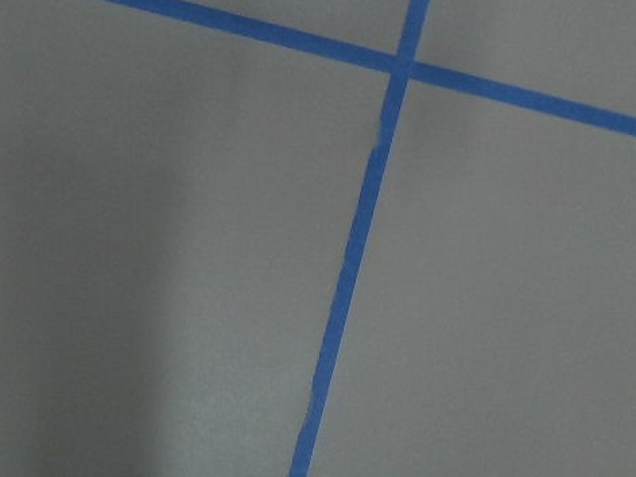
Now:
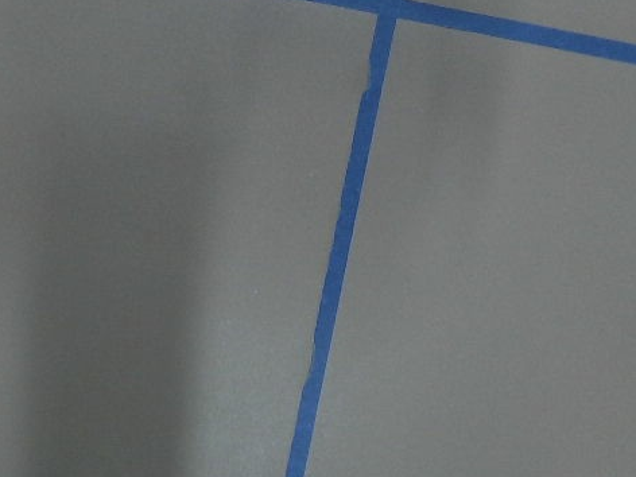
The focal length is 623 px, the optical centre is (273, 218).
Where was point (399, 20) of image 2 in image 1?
[411, 81]
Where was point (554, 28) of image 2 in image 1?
[558, 97]
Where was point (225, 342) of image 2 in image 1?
[225, 386]
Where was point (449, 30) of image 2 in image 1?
[458, 93]
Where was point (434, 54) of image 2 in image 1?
[443, 116]
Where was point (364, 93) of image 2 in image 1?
[373, 150]
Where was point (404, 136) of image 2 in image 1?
[410, 193]
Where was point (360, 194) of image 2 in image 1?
[364, 247]
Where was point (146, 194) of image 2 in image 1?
[154, 238]
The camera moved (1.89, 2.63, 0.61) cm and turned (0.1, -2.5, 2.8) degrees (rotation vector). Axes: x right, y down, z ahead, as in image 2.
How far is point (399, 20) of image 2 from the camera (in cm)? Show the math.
Same point in image 1: (411, 81)
Lens distortion: small
With the camera's turn undone = (411, 81) rotated by (-0.1, 2.5, -2.8) degrees = (433, 73)
Shift in y = 73 - 20 = 53 px
Pixels from centre = 73 - 218 = -145 px
Depth = (focal length * move down - pixels from centre * move ahead) / shift = (623 * 2.63 - (-145) * 0.61) / 53 = (1638.49 - (-88.45)) / 53 = 1726.94 / 53 = 32.6 cm
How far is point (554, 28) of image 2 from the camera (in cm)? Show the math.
Same point in image 1: (558, 97)
Lens distortion: small
With the camera's turn undone = (558, 97) rotated by (-0.1, 2.5, -2.8) degrees = (585, 81)
Shift in y = 81 - 28 = 53 px
Pixels from centre = 81 - 218 = -137 px
Depth = (focal length * move down - pixels from centre * move ahead) / shift = (623 * 2.63 - (-137) * 0.61) / 53 = (1638.49 - (-83.57)) / 53 = 1722.06 / 53 = 32.5 cm
